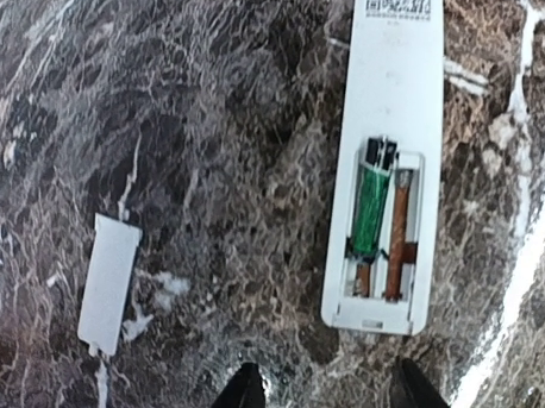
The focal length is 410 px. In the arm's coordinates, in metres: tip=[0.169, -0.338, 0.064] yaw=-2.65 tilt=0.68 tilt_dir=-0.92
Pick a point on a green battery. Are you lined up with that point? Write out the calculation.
Green battery: at (374, 179)
Where the gripper would land if it went straight down: (345, 340)
Gap right in the image ≈ 0.013 m
Gap up in the image ≈ 0.056 m
Image right, in the arm's axes = (cos(yaw), sin(yaw)) = (cos(-2.65), sin(-2.65)) = (-0.882, -0.472)
Image up, in the arm's axes = (-sin(yaw), cos(yaw)) = (0.472, -0.882)
Move = gap right × image right + gap up × image up = 0.013 × (-0.882, -0.472) + 0.056 × (0.472, -0.882) = (0.015, -0.056) m
Target = tip + move = (0.169, -0.338) + (0.015, -0.056) = (0.184, -0.394) m
Distance to move = √(0.015² + (-0.056)²) = 0.058 m
Lined up (within 0.02 m)? 0.058 ≥ 0.02, so no
